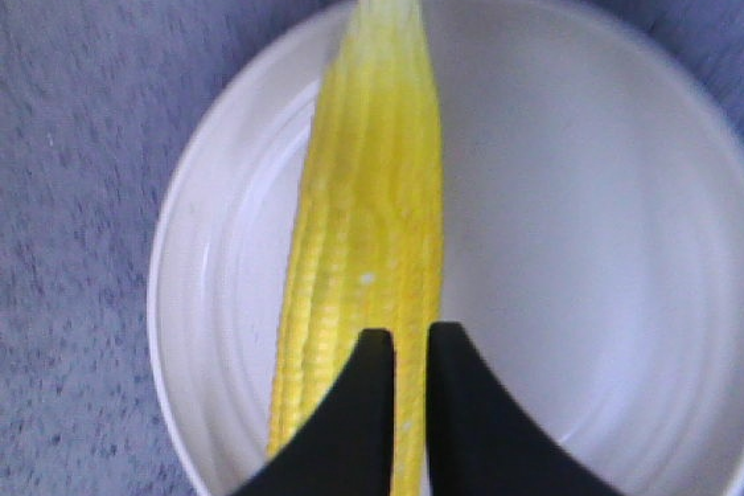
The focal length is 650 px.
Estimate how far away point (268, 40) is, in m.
0.242
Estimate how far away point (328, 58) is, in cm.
20.4
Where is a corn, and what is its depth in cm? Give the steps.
Location: (365, 259)
Endpoints: (292, 241), (442, 257)
Size in pixels = sqrt((442 - 292)^2 + (257 - 241)^2) = 151 px
Real size ≈ 4.5 cm
Distance from the camera = focal length * real size / size in pixels = 650 * 4.5 / 151 = 19.4 cm
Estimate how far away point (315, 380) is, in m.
0.187
